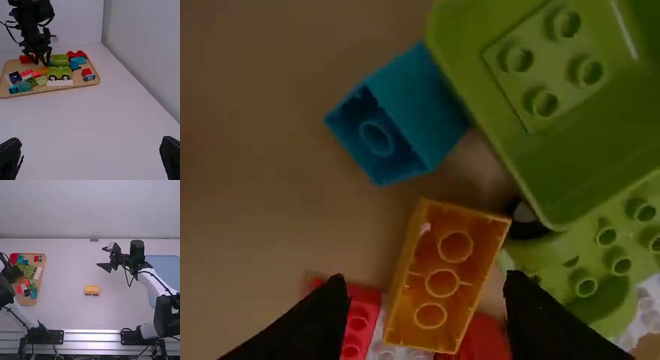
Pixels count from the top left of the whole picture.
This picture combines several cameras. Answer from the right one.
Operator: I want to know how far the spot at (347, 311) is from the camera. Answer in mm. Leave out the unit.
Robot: 95
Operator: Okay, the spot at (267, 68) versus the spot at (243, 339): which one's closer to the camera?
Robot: spot at (267, 68)
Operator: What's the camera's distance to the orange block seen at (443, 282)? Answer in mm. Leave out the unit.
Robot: 113
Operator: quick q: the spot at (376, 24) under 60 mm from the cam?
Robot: Nope
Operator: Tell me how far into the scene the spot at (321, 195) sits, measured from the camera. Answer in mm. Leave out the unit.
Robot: 120
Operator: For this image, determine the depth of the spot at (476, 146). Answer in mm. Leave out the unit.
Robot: 117
